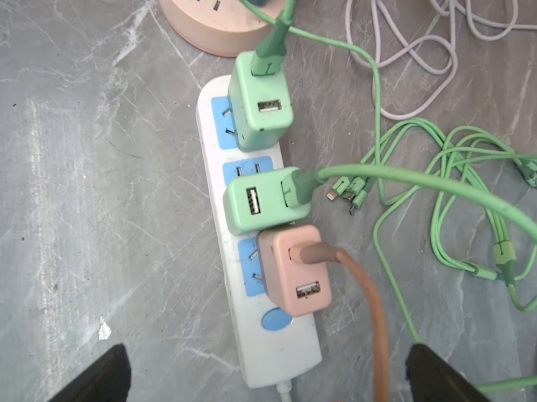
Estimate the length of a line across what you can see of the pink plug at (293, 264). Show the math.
Actual span ≈ 4.1 cm
Edges: (286, 228), (303, 314)
Span in the image = √((303 - 286)² + (314 - 228)²) = 88 px
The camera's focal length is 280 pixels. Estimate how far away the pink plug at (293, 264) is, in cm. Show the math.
Depth = focal length × actual span / span in the image = 280 × 4.1 / 88 = 13.0 cm
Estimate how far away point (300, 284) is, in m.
0.14
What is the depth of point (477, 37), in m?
0.28
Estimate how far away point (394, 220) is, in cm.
24.3
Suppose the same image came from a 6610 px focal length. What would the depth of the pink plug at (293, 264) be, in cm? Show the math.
Depth = focal length × actual span / span in the image = 6610 × 4.1 / 88 = 308.0 cm
